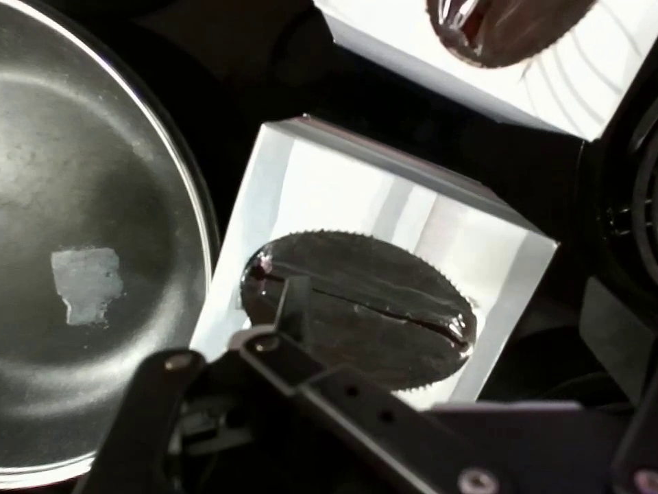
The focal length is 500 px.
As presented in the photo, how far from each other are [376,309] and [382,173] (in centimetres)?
5.4

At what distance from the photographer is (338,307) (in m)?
0.20

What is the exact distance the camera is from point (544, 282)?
0.32 m

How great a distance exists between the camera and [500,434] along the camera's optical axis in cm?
8.9

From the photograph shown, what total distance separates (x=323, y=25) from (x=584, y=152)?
17.2cm

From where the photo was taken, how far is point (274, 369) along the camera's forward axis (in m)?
0.11

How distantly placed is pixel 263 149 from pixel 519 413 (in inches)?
5.15

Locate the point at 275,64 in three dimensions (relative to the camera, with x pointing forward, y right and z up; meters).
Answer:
(0.294, -0.031, 0.106)

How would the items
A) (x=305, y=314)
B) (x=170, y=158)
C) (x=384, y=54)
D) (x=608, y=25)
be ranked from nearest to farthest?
(x=305, y=314) < (x=608, y=25) < (x=384, y=54) < (x=170, y=158)

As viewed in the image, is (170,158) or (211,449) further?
(170,158)

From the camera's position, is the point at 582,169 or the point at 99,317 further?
the point at 582,169

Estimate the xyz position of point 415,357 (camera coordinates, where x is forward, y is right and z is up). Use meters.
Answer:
(0.205, 0.035, -0.046)

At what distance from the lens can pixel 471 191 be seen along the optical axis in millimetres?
230

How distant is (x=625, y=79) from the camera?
0.17 metres

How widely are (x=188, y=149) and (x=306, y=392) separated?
7.25 inches

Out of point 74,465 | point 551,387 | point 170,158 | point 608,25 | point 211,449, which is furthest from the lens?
point 551,387

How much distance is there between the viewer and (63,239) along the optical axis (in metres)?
0.33

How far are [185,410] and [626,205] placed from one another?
0.30 m

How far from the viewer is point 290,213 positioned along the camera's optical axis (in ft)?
0.64

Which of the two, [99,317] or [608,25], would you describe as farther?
[99,317]

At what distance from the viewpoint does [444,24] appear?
16.8cm

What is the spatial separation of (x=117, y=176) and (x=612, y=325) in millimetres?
279

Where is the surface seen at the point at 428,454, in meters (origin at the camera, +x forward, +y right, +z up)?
(0.074, 0.015, -0.031)
